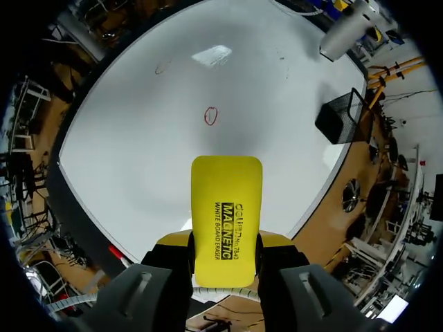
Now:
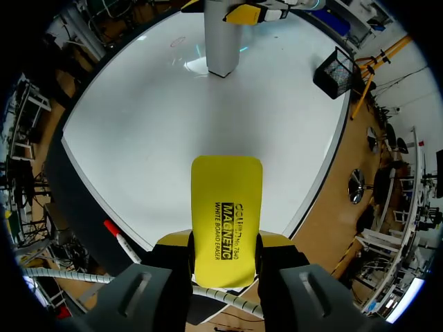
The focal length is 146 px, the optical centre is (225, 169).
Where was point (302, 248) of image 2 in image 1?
hidden
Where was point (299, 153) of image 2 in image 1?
[278, 210]
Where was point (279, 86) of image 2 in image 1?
[273, 135]
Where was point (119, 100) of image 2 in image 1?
[106, 141]
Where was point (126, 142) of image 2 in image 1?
[119, 189]
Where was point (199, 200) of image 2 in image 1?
moved
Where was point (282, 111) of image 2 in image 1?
[270, 167]
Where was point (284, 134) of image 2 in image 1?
[266, 193]
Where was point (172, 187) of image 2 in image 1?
[162, 233]
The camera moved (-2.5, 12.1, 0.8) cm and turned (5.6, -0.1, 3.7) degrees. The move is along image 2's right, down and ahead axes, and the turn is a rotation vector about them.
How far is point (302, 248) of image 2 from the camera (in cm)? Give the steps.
Same point in image 1: hidden, so can't triangulate
Depth by eye ≈ 23.3 cm
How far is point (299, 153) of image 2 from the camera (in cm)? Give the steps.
Same point in image 1: (278, 210)
Lens distortion: too large to triangulate
Depth by eye ≈ 23.2 cm
